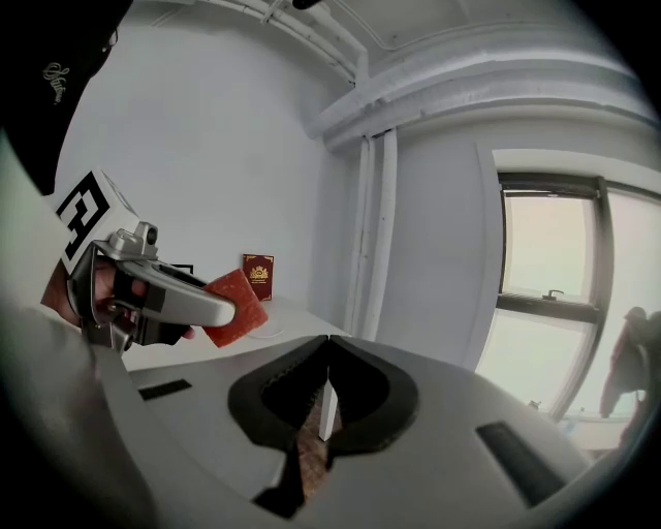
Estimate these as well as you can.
1. If I'm looking through this camera, how far away is the spot at pixel (406, 315)? Report lengths in centimetres.
roughly 92.1 cm
2. Tell me the distance from the viewpoint to the spot at pixel (381, 238). Report lengths in centimetres.
roughly 87.8 cm
3. Tell me if the spot at pixel (429, 257) is nearer to the camera than 200 cm.
yep
4. What distance is there between the spot at pixel (347, 181) and the spot at pixel (429, 257)? Report lengths in centimetres.
roughly 94.6 cm
5. How much farther from the viewer is the spot at pixel (347, 181) than the spot at pixel (302, 129)? Report lengths in centimetres.
roughly 34.0 cm
6. What is the depth value of the spot at pixel (264, 198)? Report lengths in centimetres.
roughly 87.5 cm
7. Tell me how far into the scene the spot at pixel (422, 221) sits, measured from the camera. Report lengths in centimetres.
roughly 86.5 cm
